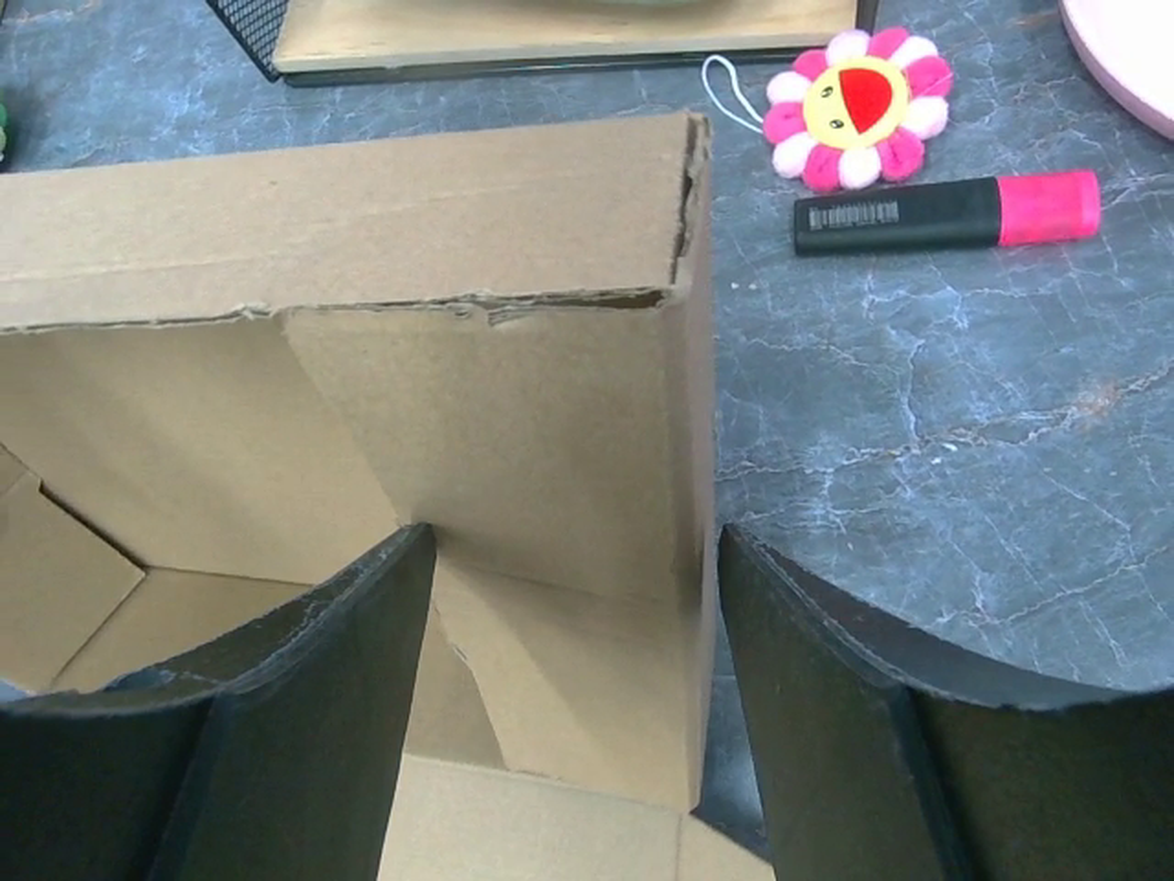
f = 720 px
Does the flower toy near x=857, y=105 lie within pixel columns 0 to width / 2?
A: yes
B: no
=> B
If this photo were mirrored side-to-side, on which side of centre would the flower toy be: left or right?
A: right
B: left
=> B
